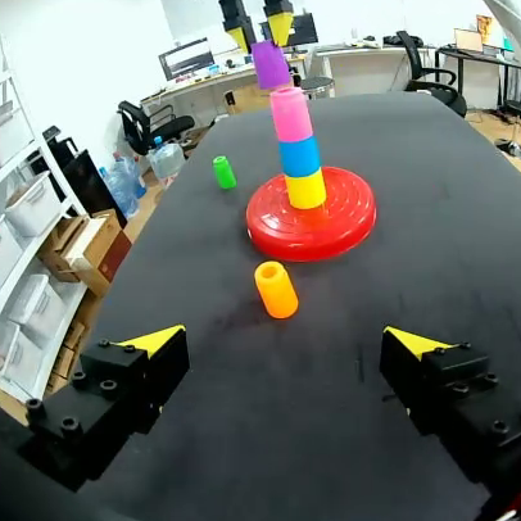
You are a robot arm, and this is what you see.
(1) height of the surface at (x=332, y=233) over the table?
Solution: about 1.0 inches
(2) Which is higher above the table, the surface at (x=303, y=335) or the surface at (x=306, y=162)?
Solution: the surface at (x=306, y=162)
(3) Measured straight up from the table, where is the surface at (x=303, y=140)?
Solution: about 4.7 inches
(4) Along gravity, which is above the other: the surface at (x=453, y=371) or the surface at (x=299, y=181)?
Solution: the surface at (x=453, y=371)
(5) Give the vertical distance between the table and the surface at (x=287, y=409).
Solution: about 0.0 inches
